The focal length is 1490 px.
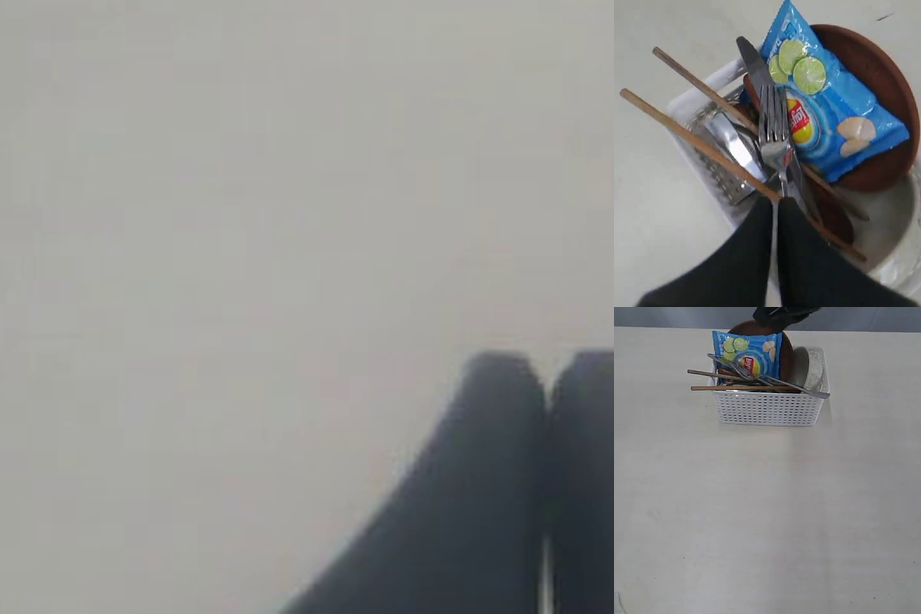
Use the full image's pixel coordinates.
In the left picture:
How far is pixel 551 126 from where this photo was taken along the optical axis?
46.0 centimetres

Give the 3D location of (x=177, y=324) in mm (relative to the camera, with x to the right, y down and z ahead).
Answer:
(-35, 4, 428)

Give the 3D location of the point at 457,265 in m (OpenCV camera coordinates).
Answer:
(0.042, -0.011, 0.421)

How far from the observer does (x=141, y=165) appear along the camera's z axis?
48.9 centimetres

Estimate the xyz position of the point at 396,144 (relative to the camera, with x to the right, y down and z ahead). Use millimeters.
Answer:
(27, -50, 471)

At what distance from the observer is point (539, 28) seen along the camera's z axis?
50.4cm

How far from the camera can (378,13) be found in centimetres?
53.2

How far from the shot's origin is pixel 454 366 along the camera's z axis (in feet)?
1.290

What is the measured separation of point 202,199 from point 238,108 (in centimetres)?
4.9

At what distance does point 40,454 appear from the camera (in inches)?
15.82

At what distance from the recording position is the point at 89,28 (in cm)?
55.8

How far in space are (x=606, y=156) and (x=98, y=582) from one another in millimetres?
187

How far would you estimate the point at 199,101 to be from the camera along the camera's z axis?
51.0 centimetres

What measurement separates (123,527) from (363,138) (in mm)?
155

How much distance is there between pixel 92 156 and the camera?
49.7 centimetres
